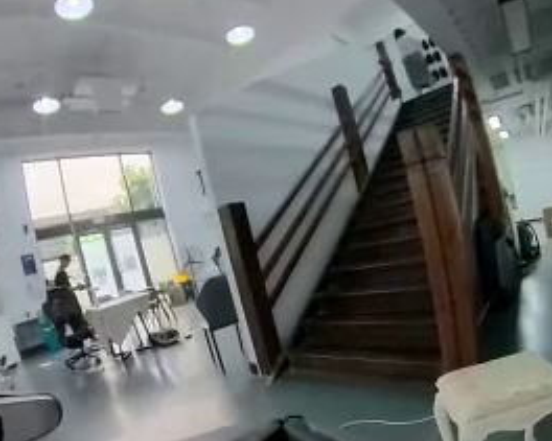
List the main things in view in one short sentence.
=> There is a dark wooden staircase with railings, a white stool, chairs, a table, a person, glass doors with windows, and round ceiling lights.
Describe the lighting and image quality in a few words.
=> Bright daylight and ceiling lights, slightly blurry, tilted view
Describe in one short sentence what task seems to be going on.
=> No handling task is plain to see; the camera just looks across a room towards a staircase.
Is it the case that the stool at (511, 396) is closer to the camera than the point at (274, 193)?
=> Yep
